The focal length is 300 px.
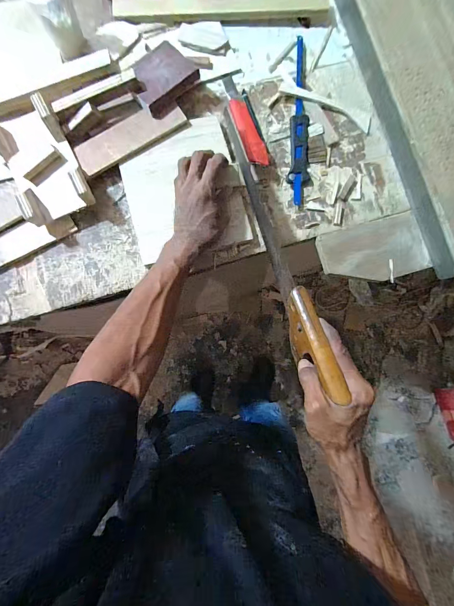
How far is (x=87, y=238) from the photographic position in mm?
464

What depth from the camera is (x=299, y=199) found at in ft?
1.595

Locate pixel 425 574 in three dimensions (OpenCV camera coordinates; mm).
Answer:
(844, 1151, 1261)

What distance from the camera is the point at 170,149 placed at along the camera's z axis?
1.545ft

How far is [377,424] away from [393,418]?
7.4cm

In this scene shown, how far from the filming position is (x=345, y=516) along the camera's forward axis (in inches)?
12.56

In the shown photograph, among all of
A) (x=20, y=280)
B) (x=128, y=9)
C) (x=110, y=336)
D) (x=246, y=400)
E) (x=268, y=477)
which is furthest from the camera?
(x=246, y=400)

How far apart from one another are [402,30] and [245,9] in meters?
0.272

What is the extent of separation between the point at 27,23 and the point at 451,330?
1.700m

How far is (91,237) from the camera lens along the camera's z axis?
464mm

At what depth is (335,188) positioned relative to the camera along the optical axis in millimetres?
492

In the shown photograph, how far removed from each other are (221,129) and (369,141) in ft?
0.854

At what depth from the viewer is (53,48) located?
49.8 centimetres

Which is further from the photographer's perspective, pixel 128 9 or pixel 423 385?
pixel 423 385

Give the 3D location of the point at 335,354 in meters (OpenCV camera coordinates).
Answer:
(0.118, 0.055, 0.322)

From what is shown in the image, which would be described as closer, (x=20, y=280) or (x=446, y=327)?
(x=20, y=280)

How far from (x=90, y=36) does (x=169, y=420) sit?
713mm

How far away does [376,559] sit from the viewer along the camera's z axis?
0.298m

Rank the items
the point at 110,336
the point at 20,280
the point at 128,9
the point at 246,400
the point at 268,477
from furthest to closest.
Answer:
the point at 246,400, the point at 128,9, the point at 20,280, the point at 268,477, the point at 110,336

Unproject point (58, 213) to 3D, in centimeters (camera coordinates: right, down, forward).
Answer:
(-25.3, -13.4, 44.3)

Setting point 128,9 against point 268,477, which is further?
point 128,9

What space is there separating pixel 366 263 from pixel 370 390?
257 millimetres

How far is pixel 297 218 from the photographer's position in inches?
19.16
